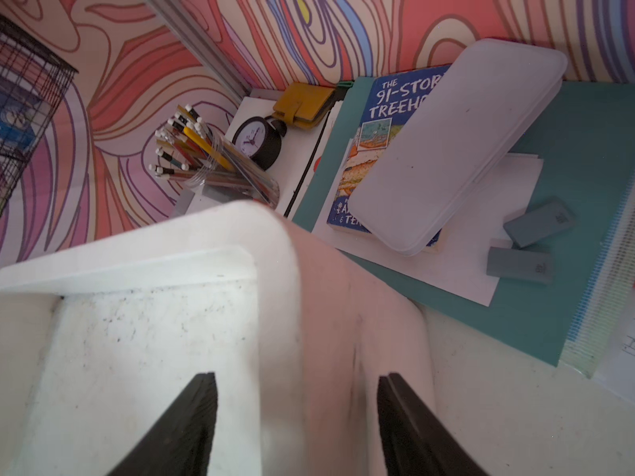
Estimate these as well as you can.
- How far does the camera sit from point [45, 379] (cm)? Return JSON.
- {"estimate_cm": 20.1}
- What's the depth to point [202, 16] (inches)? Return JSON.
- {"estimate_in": 18.1}
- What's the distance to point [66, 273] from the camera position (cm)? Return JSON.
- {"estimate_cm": 14.5}
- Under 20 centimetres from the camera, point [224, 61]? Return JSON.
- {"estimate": false}
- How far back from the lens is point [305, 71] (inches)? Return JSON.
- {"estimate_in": 17.8}
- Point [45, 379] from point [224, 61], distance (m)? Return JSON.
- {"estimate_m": 0.571}
